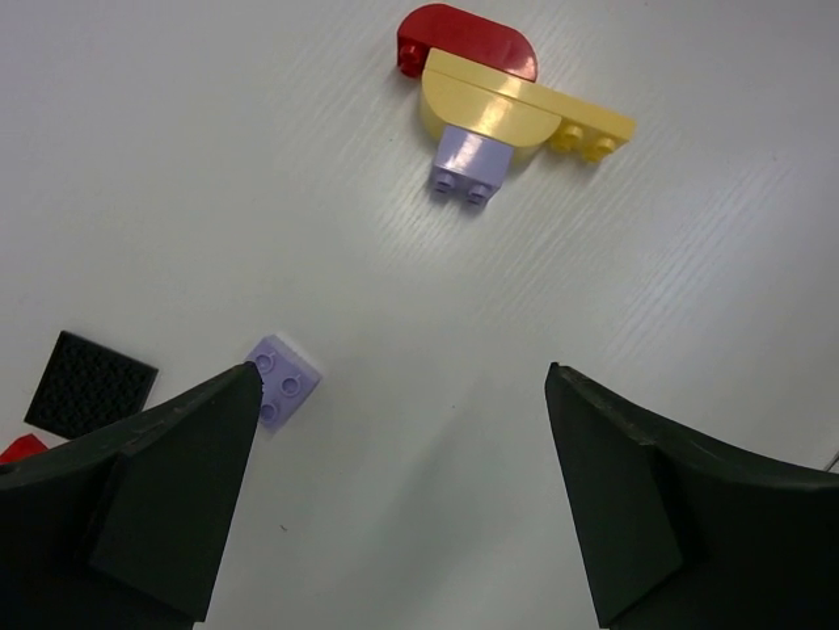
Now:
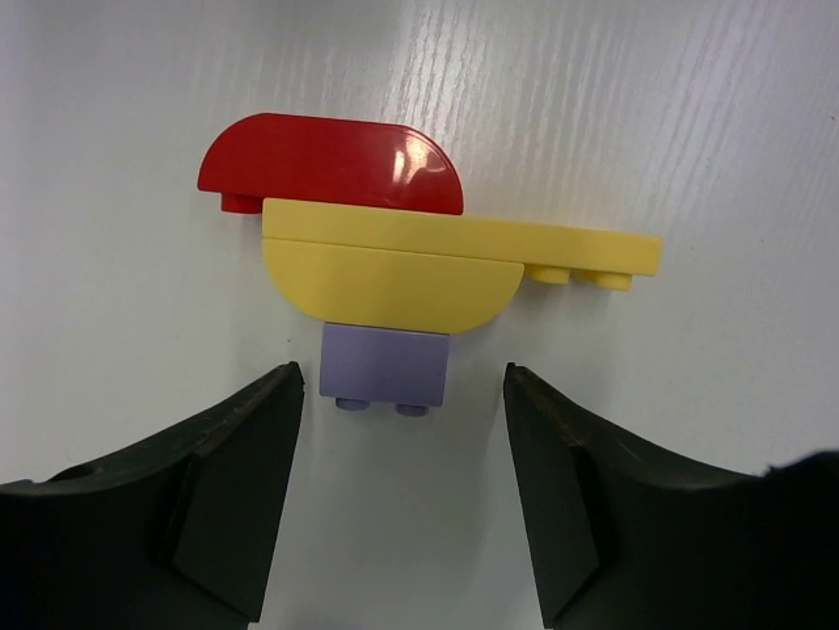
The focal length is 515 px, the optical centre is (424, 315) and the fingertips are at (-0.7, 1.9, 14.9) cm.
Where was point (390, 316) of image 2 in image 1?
[484, 128]
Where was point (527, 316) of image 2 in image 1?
[545, 171]
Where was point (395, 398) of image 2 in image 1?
[474, 176]
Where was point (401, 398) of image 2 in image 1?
[478, 176]
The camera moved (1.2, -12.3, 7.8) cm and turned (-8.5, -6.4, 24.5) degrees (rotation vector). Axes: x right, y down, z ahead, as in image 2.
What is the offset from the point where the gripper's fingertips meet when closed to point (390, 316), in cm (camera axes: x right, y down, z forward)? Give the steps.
Same point in image 1: (484, 128)
Lens distortion: small
With the camera's turn undone = (484, 128) rotated by (8.5, 6.4, -24.5) degrees = (440, 14)
Disparity in y = 14 − 316 = -302 px
Pixels from centre = 14 − 315 = -301 px
Depth = (focal length × move down − pixels from centre × move ahead) ÷ disparity = (515 × (-12.3) − (-301) × 7.8) ÷ (-302) = (-6334.5 − (-2347.8)) ÷ (-302) = -3986.7 ÷ (-302) = 13.2 cm
Right of the camera = (x − centre x) × depth ÷ focal length = (390 − 424) × 13.2 ÷ 515 = -0.9 cm
Down from the camera = (y − centre y) × depth ÷ focal length = (316 − 315) × 13.2 ÷ 515 = 0.0 cm
Offset = (right, down, depth) − fingertips = (-0.9, 0.0, 13.2) − (-0.7, 1.9, 14.9) = (-0.2, -1.9, -1.7) cm
Is that point where the fingertips would close? no
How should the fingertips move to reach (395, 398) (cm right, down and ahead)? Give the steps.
Same point in image 1: (474, 176)
Lens distortion: small
With the camera's turn undone = (474, 176) rotated by (8.5, 6.4, -24.5) degrees = (452, 69)
Disparity in y = 69 − 398 = -329 px
Pixels from centre = 69 − 315 = -246 px
Depth = (focal length × move down − pixels from centre × move ahead) ÷ disparity = (515 × (-12.3) − (-246) × 7.8) ÷ (-329) = (-6334.5 − (-1918.8)) ÷ (-329) = -4415.7 ÷ (-329) = 13.4 cm
Right of the camera = (x − centre x) × depth ÷ focal length = (395 − 424) × 13.4 ÷ 515 = -0.8 cm
Down from the camera = (y − centre y) × depth ÷ focal length = (398 − 315) × 13.4 ÷ 515 = 2.2 cm
Offset = (right, down, depth) − fingertips = (-0.8, 2.2, 13.4) − (-0.7, 1.9, 14.9) = (-0.1, 0.3, -1.5) cm
Is that point where the fingertips would close? yes
